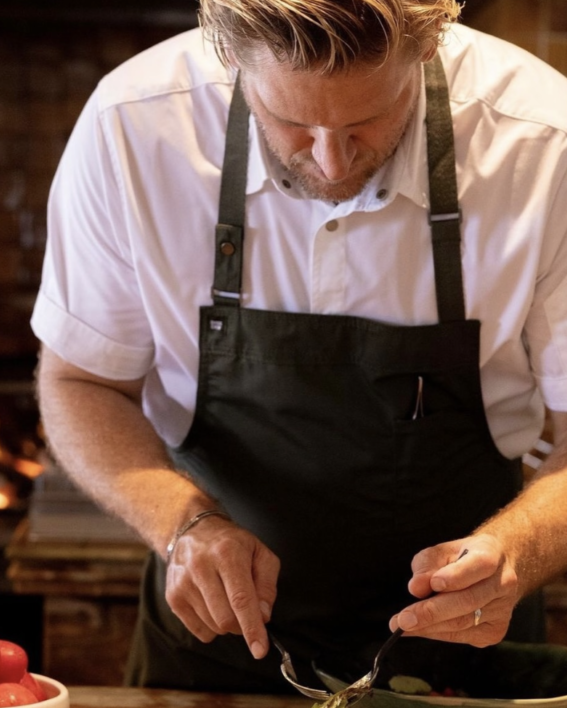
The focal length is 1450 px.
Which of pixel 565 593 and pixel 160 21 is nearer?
pixel 565 593

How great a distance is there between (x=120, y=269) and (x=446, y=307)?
0.44m

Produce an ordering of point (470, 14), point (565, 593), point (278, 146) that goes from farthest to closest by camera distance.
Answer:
point (470, 14), point (565, 593), point (278, 146)

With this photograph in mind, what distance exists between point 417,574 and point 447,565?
3 centimetres

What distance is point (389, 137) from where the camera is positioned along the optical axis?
1681mm

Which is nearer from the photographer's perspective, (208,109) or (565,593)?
(208,109)

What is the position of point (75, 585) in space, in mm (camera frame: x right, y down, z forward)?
(-417, 464, 2906)

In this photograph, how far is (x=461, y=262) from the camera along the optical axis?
1870 mm

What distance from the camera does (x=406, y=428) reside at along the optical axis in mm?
1891

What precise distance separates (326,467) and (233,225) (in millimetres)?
340

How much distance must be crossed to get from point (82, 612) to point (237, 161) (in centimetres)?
134

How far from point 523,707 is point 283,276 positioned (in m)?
0.63

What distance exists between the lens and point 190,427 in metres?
1.98

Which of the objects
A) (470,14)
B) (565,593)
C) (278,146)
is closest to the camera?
(278,146)

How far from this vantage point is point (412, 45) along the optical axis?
5.21ft

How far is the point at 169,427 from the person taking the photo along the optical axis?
2044 millimetres

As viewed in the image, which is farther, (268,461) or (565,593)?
(565,593)

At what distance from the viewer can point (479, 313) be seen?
1.88m

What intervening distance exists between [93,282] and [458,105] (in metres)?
0.54

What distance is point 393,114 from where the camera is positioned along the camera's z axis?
1654 millimetres

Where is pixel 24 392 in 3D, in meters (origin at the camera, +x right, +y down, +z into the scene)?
(-0.78, 0.12, 4.38)

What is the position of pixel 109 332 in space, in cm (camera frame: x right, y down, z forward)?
(-23, -3, 195)

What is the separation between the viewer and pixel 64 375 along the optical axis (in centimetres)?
197
